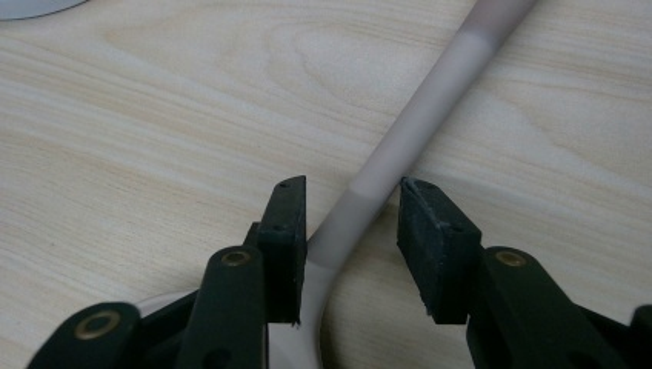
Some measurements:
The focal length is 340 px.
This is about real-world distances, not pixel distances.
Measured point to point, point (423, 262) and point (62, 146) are 15.7 centimetres apart.
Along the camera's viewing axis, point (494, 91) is 12.0 centimetres out.
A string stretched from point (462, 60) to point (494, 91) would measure 3.1 centimetres.
